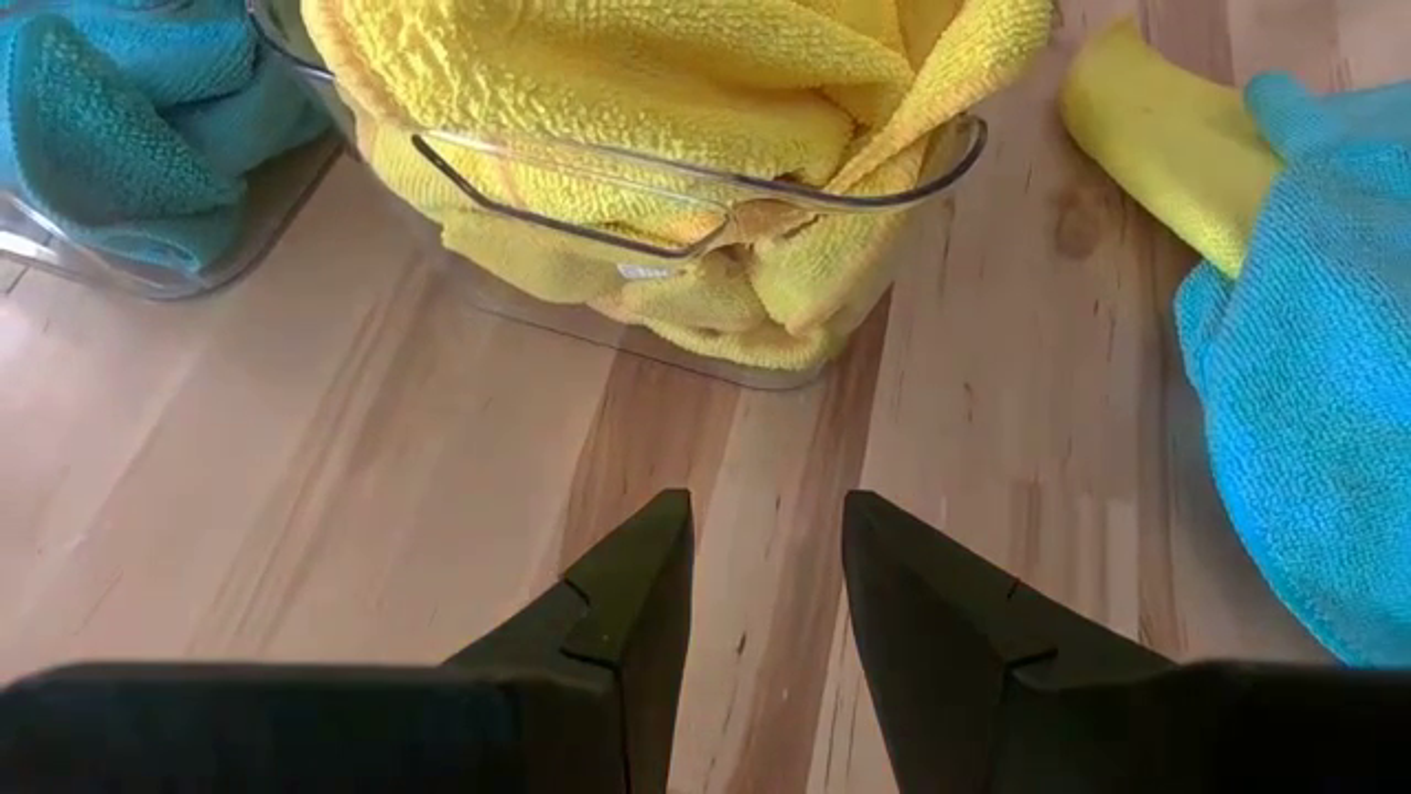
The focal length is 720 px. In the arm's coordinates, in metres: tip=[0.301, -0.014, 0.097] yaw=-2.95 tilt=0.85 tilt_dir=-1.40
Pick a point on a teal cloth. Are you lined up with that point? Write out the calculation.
Teal cloth: pixel (1295, 331)
Spot straight below the gripper: (739, 647)
Error right in the image ≈ 0.157 m
Error up in the image ≈ 0.079 m
Image right, in the arm's axes = (cos(yaw), sin(yaw)) = (cos(-2.95), sin(-2.95)) = (-0.982, -0.190)
Image up, in the arm's axes = (-sin(yaw), cos(yaw)) = (0.190, -0.982)
Move = error right · image right + error up · image up = 0.157 · (-0.982, -0.190) + 0.079 · (0.190, -0.982) = (-0.139, -0.107) m
New position = tip + move = (0.301, -0.014) + (-0.139, -0.107) = (0.162, -0.121) m
Length of the move = √((-0.139)² + (-0.107)²) = 0.175 m
Lined up (within 0.02 m)? 0.175 ≥ 0.02, so no
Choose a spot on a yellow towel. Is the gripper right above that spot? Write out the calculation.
Yellow towel: pixel (772, 89)
Spot straight below the gripper: (739, 647)
Error right in the image ≈ 0.002 m
Error up in the image ≈ 0.101 m
Image right, in the arm's axes = (cos(yaw), sin(yaw)) = (cos(-2.95), sin(-2.95)) = (-0.982, -0.190)
Image up, in the arm's axes = (-sin(yaw), cos(yaw)) = (0.190, -0.982)
Move = error right · image right + error up · image up = 0.002 · (-0.982, -0.190) + 0.101 · (0.190, -0.982) = (0.017, -0.100) m
New position = tip + move = (0.301, -0.014) + (0.017, -0.100) = (0.318, -0.114) m
Length of the move = √(0.017² + (-0.100)²) = 0.101 m
Lined up (within 0.02 m)? 0.101 ≥ 0.02, so no
